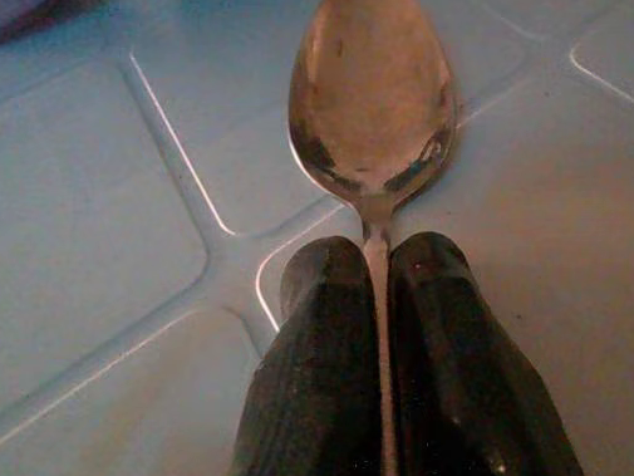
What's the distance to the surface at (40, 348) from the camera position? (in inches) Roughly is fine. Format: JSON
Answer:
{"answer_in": 5}
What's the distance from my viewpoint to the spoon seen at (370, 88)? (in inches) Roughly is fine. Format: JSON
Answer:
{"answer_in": 5}
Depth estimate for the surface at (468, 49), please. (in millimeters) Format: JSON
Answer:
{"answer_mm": 144}
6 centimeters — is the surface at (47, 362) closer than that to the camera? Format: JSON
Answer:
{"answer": false}
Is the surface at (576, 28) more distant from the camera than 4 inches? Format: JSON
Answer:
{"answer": true}
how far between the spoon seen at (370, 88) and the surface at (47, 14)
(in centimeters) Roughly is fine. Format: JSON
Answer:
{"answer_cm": 17}
